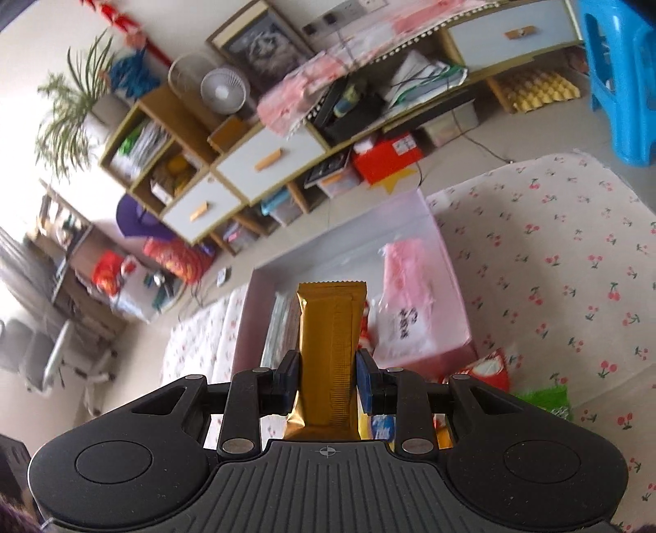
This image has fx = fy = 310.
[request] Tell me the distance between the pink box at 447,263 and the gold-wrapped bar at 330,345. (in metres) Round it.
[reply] approx 0.16 m
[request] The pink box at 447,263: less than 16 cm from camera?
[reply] No
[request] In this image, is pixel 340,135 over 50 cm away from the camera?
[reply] Yes
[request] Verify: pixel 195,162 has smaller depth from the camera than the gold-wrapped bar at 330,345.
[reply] No
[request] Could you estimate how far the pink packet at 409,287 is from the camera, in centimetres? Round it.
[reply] It's about 27 cm away.
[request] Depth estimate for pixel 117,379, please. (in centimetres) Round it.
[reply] 165 cm, roughly.
